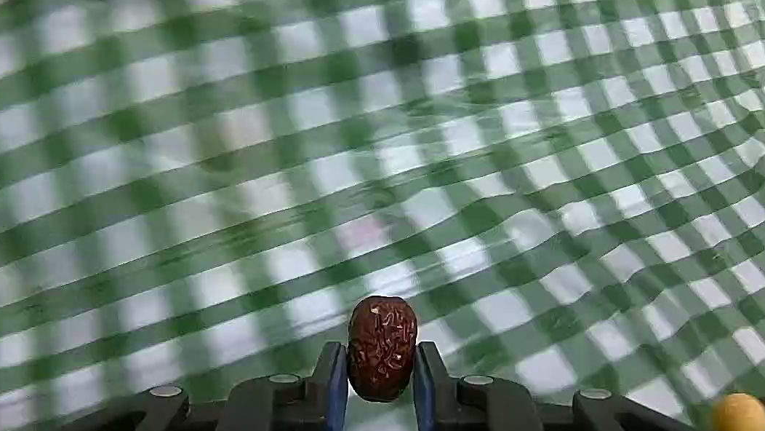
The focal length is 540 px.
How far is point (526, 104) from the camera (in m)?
0.486
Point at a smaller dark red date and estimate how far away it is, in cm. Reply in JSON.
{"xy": [384, 327], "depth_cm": 14.4}
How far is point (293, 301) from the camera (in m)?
0.387
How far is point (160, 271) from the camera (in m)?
0.394
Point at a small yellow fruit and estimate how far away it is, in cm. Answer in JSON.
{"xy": [739, 416], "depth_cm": 17.6}
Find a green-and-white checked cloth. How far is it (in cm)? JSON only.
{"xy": [194, 47], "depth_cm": 38.4}
